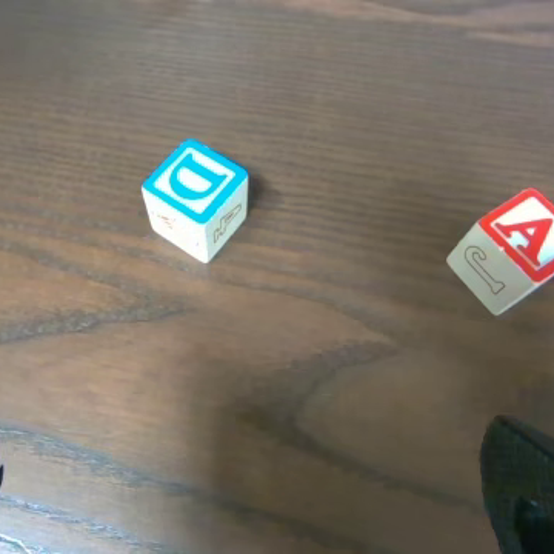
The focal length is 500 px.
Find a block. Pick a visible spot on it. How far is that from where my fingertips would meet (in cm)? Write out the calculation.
Where the fingertips would meet: at (229, 458), depth: about 9.5 cm
Block: at (523, 240), depth: about 17.2 cm
Ahead = object depth - fingertip depth = 17.2 - 9.5 = 7.7 cm
Right of the fingertips: about 10.2 cm
Down from the fingertips: about -4.7 cm
Straight-line distance = sqrt(ahead^2 + right^2 + down^2) = sqrt(7.7^2 + 10.2^2 + (-4.7)^2) = 13.6 cm
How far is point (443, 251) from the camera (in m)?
0.202
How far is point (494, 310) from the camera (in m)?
0.188
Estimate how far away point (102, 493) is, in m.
0.164
